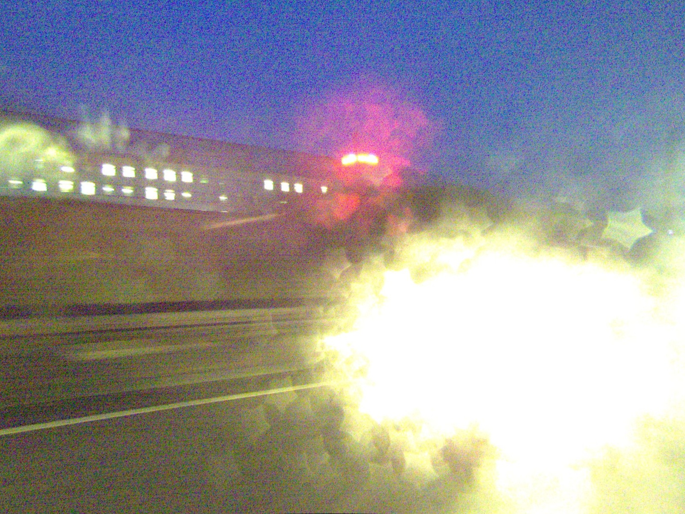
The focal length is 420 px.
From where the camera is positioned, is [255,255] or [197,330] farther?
[255,255]

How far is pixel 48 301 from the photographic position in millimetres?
5517

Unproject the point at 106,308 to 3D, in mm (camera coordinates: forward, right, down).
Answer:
(5897, -3351, 695)

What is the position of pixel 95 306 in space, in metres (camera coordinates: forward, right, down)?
(5.81, -3.47, 0.66)

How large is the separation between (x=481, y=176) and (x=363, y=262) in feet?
11.2

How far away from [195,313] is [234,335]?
4.58ft

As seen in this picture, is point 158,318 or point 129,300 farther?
point 129,300

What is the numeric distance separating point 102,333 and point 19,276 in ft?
5.05

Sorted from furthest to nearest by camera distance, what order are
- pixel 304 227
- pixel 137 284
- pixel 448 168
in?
pixel 448 168 → pixel 304 227 → pixel 137 284

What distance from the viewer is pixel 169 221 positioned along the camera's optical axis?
629 centimetres

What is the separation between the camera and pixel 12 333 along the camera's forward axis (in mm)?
4622

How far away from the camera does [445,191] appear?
9.13 m

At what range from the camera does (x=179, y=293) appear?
639cm

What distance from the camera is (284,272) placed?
7.31m

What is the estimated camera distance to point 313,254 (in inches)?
299

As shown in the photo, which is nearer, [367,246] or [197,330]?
[197,330]

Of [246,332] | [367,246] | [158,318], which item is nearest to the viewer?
[158,318]

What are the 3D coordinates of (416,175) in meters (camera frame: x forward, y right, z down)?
(8.79, 1.53, -1.61)

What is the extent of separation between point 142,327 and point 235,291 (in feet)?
5.24

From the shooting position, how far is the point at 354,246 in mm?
8093

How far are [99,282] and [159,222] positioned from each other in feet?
3.79

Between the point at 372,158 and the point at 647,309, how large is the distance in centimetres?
513

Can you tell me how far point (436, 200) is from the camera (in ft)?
30.4
